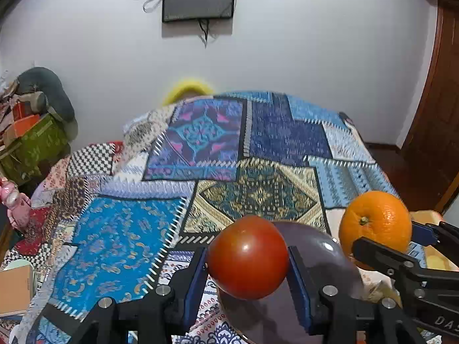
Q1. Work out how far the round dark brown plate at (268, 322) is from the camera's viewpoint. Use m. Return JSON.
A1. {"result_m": 0.193}

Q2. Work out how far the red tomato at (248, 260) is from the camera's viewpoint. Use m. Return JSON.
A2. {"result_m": 0.095}

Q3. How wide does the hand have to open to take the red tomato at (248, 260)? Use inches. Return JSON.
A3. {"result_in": 1.7}

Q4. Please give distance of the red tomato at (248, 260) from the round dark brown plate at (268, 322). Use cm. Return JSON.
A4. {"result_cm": 14.7}

